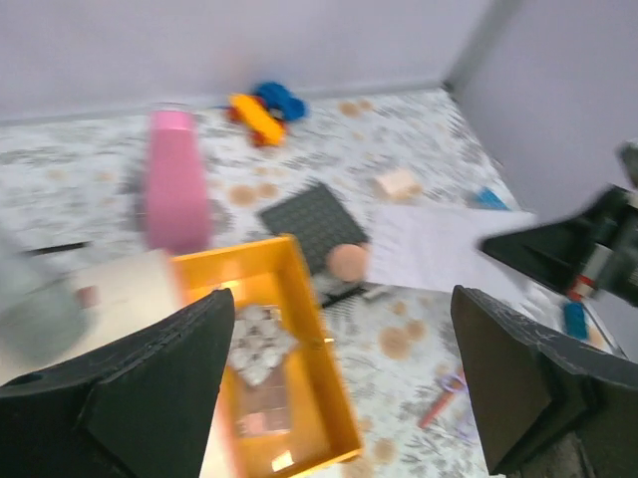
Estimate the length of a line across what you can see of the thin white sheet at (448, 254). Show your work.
True size: about 8.4 cm
Opposite edges: (443, 290), (456, 205)
Size in the image = sqrt((456 - 443)^2 + (290 - 205)^2) = 86 px
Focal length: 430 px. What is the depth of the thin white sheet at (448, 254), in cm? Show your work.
Distance = focal length * true size / size in the image = 430 * 8.4 / 86 = 42.0 cm
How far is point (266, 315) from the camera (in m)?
0.45
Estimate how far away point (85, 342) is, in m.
0.27
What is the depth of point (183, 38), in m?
0.61
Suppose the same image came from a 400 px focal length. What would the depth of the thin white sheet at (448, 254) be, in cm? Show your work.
Distance = focal length * true size / size in the image = 400 * 8.4 / 86 = 39.1 cm
